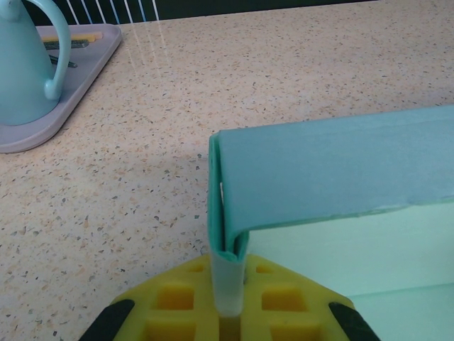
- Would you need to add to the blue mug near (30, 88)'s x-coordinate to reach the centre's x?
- yes
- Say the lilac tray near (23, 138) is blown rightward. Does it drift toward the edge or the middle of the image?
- the middle
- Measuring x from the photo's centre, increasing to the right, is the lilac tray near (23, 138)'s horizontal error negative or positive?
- negative
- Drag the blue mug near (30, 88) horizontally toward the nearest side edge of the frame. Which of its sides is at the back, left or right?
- right
